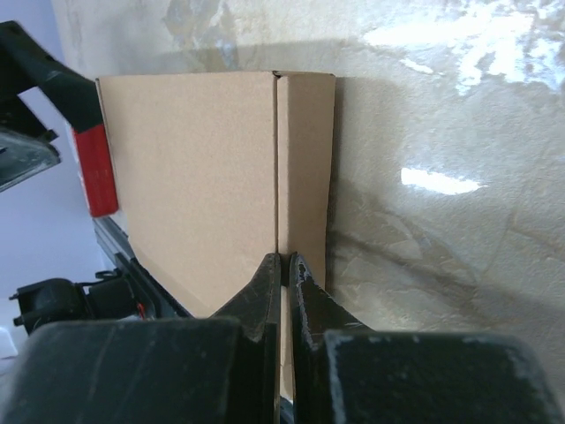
**I'd like to know which is nearer the camera: the spot at pixel (511, 117) or the spot at pixel (452, 283).**
The spot at pixel (511, 117).

**So is the spot at pixel (486, 300) further from the camera than 25 cm, would you say? Answer yes or no.**
No.

**how far away is the spot at pixel (511, 117) from the spot at pixel (216, 172)**
11.9 cm.

